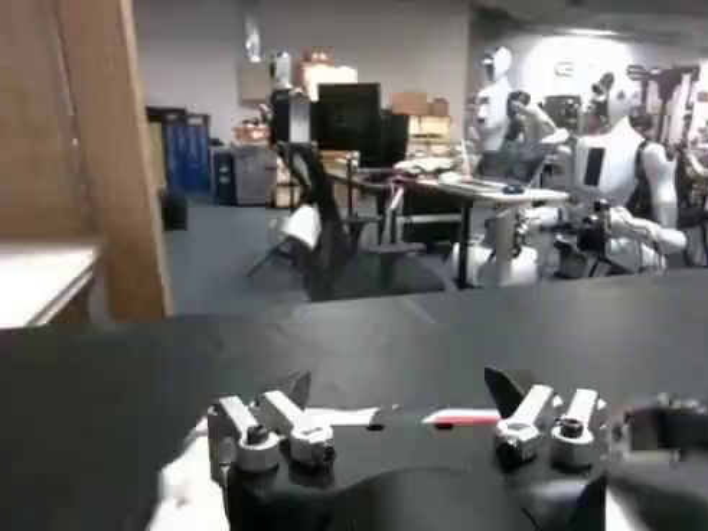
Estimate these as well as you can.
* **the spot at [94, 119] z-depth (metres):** 1.14
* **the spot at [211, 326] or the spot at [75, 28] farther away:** spot at [75, 28]
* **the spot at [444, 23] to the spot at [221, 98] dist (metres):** 3.05
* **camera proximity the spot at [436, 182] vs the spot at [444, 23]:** spot at [436, 182]
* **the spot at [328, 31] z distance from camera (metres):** 6.12
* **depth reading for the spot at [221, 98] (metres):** 6.25
